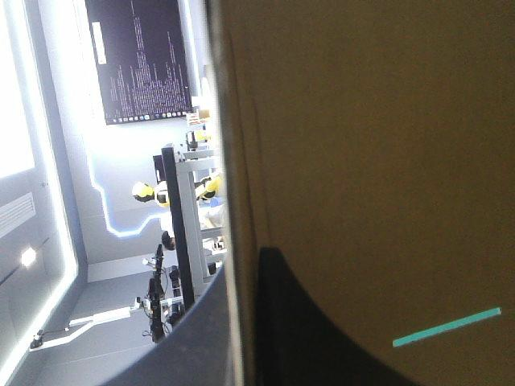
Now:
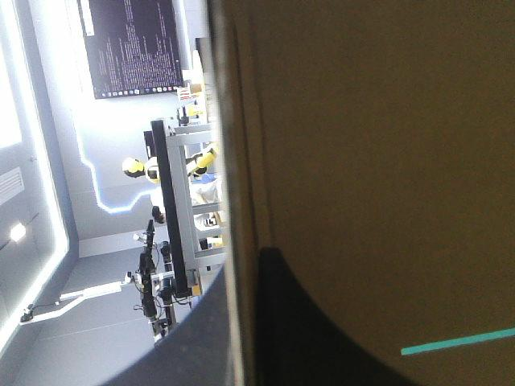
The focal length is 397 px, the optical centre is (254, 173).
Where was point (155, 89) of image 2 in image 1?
[165, 115]
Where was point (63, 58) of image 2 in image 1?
[75, 86]
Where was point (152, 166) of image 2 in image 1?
[161, 190]
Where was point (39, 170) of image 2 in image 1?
[50, 195]
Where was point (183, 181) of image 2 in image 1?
[191, 205]
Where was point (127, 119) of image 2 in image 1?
[137, 144]
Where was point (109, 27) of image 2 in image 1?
[120, 56]
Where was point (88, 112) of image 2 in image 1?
[100, 137]
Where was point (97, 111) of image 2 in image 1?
[109, 136]
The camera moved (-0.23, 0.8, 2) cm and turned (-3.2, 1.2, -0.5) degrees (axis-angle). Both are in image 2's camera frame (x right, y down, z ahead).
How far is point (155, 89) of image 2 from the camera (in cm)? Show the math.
In image 1: (165, 115)
Lens distortion: small
Corrected for the turn = (165, 115) rotated by (3.2, -1.2, 0.5) degrees = (156, 91)
Disparity in y = 91 - 89 = 2 px, too small to triangulate
Depth ~ 441.8 cm
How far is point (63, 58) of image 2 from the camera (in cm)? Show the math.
In image 1: (75, 86)
Lens distortion: small
Corrected for the turn = (75, 86) rotated by (3.2, -1.2, 0.5) degrees = (63, 60)
Disparity in y = 60 - 58 = 2 px, too small to triangulate
Depth ~ 429.0 cm
